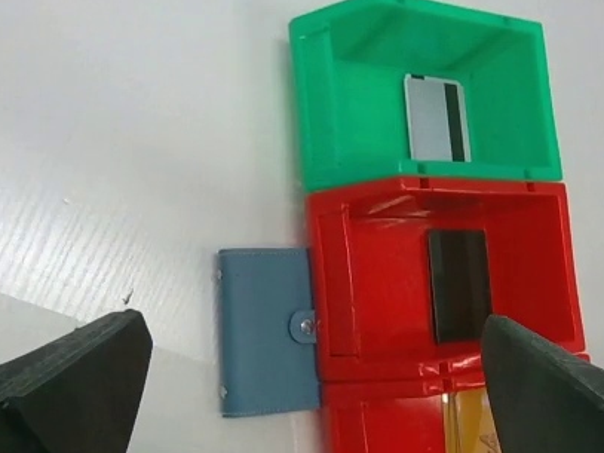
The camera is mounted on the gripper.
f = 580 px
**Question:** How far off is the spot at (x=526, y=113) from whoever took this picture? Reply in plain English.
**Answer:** The spot at (x=526, y=113) appears at a camera distance of 17 in.

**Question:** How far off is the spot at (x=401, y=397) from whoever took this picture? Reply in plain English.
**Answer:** The spot at (x=401, y=397) appears at a camera distance of 13 in.

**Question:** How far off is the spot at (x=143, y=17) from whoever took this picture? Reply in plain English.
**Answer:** The spot at (x=143, y=17) appears at a camera distance of 16 in.

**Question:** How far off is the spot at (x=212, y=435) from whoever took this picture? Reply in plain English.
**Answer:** The spot at (x=212, y=435) appears at a camera distance of 14 in.

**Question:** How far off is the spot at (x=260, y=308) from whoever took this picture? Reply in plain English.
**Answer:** The spot at (x=260, y=308) appears at a camera distance of 14 in.

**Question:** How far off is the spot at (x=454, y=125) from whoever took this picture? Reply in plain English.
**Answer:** The spot at (x=454, y=125) appears at a camera distance of 19 in.

